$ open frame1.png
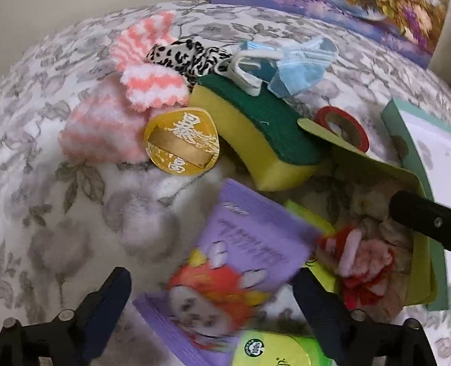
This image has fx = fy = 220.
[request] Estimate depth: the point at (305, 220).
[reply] Depth: 5.0 inches.
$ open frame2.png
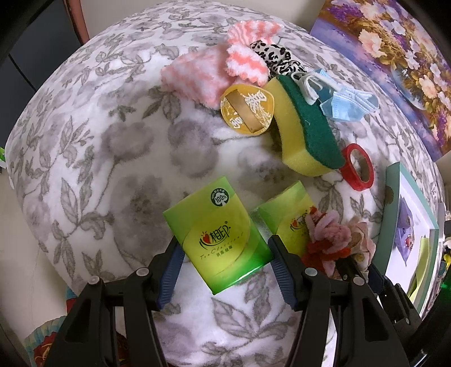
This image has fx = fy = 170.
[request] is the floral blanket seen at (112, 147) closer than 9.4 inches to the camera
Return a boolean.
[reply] true
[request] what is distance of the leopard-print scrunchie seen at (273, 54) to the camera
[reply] That's 5.0 inches.
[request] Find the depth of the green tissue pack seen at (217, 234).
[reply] I'd say 4.0 inches.
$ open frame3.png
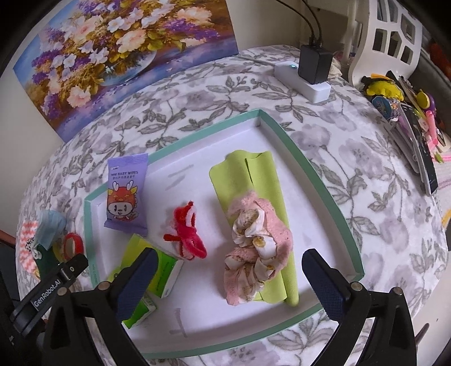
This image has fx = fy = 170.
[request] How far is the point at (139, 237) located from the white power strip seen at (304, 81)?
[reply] They're about 13.3 inches apart.
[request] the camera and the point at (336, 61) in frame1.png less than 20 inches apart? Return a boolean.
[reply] true
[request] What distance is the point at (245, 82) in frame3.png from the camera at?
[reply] 11.0 inches or so.
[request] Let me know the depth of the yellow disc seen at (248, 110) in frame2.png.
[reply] 5.5 inches.
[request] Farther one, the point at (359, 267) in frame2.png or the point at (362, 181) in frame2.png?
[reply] The point at (362, 181) in frame2.png.
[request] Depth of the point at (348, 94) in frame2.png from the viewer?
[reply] Roughly 4.9 inches from the viewpoint.
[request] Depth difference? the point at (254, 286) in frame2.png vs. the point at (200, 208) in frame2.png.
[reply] The point at (254, 286) in frame2.png is farther by 1.3 inches.
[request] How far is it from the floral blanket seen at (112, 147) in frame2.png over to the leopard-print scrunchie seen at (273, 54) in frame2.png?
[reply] Straight line: 7.6 inches.
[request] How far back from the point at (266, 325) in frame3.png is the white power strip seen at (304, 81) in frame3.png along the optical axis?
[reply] The gap is 3.6 inches.
